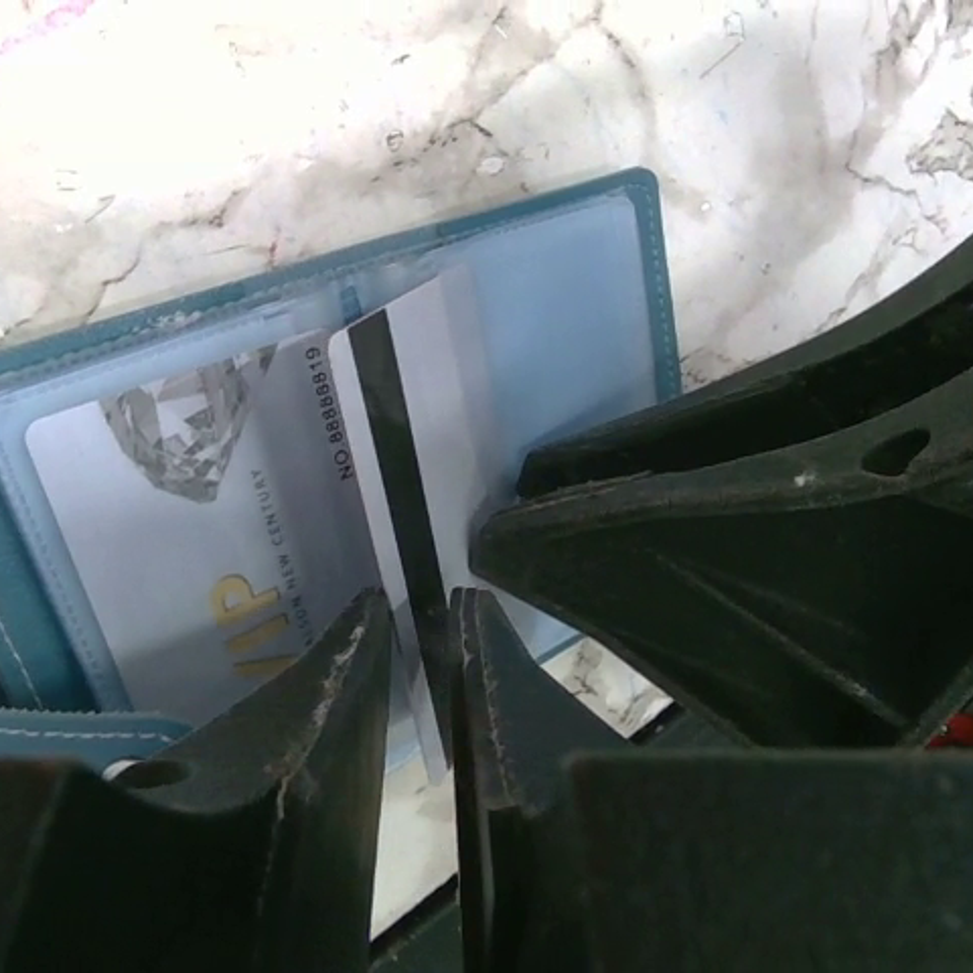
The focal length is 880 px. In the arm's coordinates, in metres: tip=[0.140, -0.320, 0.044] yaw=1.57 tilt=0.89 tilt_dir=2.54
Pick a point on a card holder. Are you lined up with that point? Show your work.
Card holder: at (558, 254)
Going straight down, the gripper lands at: (351, 574)
Gap right in the picture ≈ 0.051 m
Gap up in the picture ≈ 0.063 m
Picture right, in the arm's axes = (cos(yaw), sin(yaw)) = (cos(1.57), sin(1.57)) = (0.001, 1.000)
Picture up, in the arm's axes = (-sin(yaw), cos(yaw)) = (-1.000, 0.001)
Move = gap right · picture right + gap up · picture up = 0.051 · (0.001, 1.000) + 0.063 · (-1.000, 0.001) = (-0.063, 0.051) m
New position = tip + move = (0.140, -0.320) + (-0.063, 0.051) = (0.077, -0.269) m
Length of the move = √((-0.063)² + 0.051²) = 0.081 m
Lined up (within 0.02 m)? 0.081 ≥ 0.02, so no
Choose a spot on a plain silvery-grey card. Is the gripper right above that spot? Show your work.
Plain silvery-grey card: at (193, 471)
Going straight down, the gripper lands at: (351, 574)
Gap right in the picture ≈ -0.029 m
Gap up in the picture ≈ 0.022 m
Picture right, in the arm's axes = (cos(yaw), sin(yaw)) = (cos(1.57), sin(1.57)) = (0.001, 1.000)
Picture up, in the arm's axes = (-sin(yaw), cos(yaw)) = (-1.000, 0.001)
Move = gap right · picture right + gap up · picture up = -0.029 · (0.001, 1.000) + 0.022 · (-1.000, 0.001) = (-0.022, -0.029) m
New position = tip + move = (0.140, -0.320) + (-0.022, -0.029) = (0.118, -0.349) m
Length of the move = √((-0.022)² + (-0.029)²) = 0.036 m
Lined up (within 0.02 m)? 0.036 ≥ 0.02, so no
